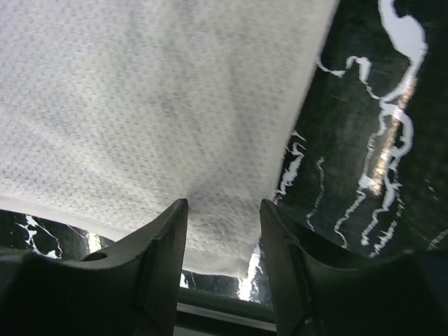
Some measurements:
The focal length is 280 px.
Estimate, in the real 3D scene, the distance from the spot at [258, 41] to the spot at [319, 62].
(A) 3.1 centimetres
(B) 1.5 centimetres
A

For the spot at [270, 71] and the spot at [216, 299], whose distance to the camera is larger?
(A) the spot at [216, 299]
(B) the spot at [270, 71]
A

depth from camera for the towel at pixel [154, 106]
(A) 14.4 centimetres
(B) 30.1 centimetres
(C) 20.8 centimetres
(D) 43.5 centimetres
A

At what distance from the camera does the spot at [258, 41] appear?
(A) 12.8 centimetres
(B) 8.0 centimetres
A

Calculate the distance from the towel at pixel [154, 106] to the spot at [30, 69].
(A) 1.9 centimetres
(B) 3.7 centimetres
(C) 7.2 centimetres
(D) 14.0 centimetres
C

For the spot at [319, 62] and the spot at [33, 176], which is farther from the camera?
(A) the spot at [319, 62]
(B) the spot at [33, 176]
B

